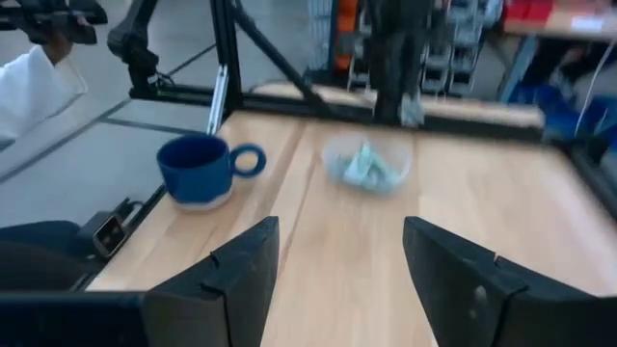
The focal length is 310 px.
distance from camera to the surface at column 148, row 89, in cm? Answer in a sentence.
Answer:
The depth is 76.4 cm.
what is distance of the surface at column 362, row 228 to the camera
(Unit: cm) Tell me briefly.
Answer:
47.1 cm or so.
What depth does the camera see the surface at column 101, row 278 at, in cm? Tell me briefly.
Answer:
Close to 39.3 cm.
